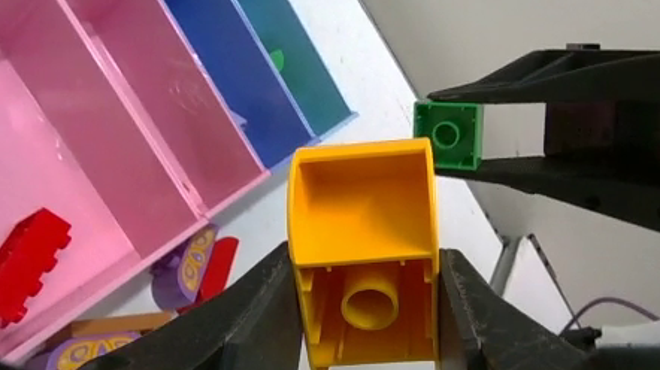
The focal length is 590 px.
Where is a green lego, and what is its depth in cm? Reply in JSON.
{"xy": [451, 127], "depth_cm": 28.5}
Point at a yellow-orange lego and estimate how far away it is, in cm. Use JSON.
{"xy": [362, 199], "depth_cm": 14.4}
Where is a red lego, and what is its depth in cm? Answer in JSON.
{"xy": [9, 278], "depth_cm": 30.1}
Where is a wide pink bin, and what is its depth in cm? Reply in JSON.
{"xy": [30, 127], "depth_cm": 37.0}
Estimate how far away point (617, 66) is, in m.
0.255
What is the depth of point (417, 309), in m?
0.148
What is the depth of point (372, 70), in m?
0.764
